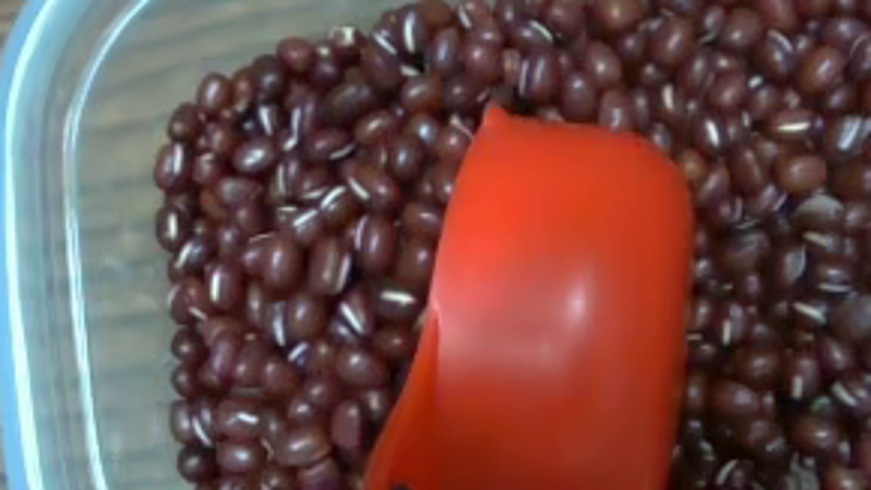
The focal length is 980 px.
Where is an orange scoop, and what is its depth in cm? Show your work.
Pixel: (530, 425)
Edges: (424, 321), (683, 373)
Apparent size = √((683 - 424)² + (373 - 321)²) = 264 px
Physical size ≈ 3.4 cm
Distance = focal length · physical size / apparent size = 980 · 3.4 / 264 = 12.6 cm
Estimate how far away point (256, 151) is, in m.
0.15
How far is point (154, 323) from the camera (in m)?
0.20
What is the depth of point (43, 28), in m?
0.13
